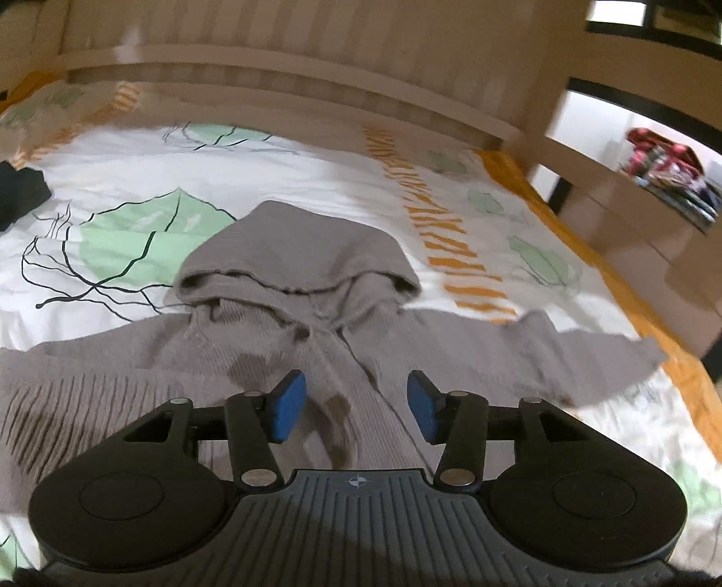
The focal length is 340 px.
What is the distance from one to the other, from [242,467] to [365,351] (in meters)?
0.214

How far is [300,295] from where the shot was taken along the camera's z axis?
0.318 meters

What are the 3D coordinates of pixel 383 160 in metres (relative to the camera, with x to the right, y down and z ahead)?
(0.064, -0.348, 0.776)

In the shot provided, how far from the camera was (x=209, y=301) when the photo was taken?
26.1 centimetres

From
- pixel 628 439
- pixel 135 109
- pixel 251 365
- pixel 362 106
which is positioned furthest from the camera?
pixel 362 106

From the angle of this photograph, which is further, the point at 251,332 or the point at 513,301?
the point at 513,301

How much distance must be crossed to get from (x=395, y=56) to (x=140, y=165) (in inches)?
34.90

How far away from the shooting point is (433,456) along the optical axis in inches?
8.44

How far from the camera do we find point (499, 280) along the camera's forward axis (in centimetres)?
46.6

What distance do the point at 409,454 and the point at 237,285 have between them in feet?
0.615

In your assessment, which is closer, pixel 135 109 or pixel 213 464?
pixel 213 464

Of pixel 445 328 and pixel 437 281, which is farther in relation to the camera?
pixel 437 281

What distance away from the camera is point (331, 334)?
274 mm

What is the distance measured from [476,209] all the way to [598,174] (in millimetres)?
480

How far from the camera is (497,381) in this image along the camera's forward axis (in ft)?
0.950

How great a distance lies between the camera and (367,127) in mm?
944

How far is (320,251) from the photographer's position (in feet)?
1.165

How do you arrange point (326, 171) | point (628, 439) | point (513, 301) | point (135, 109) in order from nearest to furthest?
point (628, 439) < point (513, 301) < point (326, 171) < point (135, 109)

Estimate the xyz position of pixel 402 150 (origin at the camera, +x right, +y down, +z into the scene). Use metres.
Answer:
(0.131, -0.438, 0.896)

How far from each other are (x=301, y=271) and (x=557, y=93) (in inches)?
46.60

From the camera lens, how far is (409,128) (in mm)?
1014

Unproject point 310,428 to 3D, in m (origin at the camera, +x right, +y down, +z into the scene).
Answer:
(-0.031, 0.083, 0.209)

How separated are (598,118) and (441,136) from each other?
817mm
